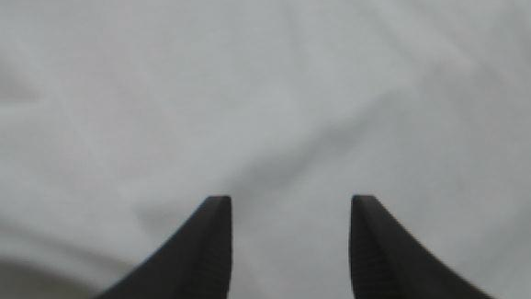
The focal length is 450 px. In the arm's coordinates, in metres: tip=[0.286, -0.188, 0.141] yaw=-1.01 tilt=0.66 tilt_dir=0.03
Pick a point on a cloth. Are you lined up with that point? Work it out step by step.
Cloth: pixel (290, 62)
Where the gripper would land if lowered vertically: (233, 219)
Offset right in the picture ≈ 0.025 m
Offset up in the picture ≈ 0.067 m
Picture right, in the arm's axes = (cos(yaw), sin(yaw)) = (cos(-1.01), sin(-1.01)) = (0.532, -0.847)
Picture up, in the arm's axes = (-sin(yaw), cos(yaw)) = (0.847, 0.532)
Move = offset right × picture right + offset up × picture up = 0.025 × (0.532, -0.847) + 0.067 × (0.847, 0.532) = (0.070, 0.014) m
New position = tip + move = (0.286, -0.188) + (0.070, 0.014) = (0.356, -0.174) m
Distance to move = √(0.070² + 0.014²) = 0.071 m
Lined up (within 0.02 m)? 0.071 ≥ 0.02, so no
